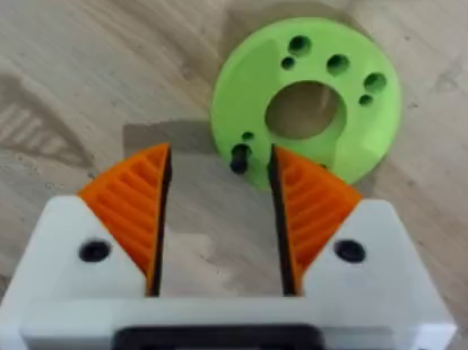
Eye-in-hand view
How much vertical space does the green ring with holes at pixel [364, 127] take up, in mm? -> 23 millimetres
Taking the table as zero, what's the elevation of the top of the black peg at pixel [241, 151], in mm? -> 29 millimetres
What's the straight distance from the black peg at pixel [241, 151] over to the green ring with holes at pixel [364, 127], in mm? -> 59 millimetres
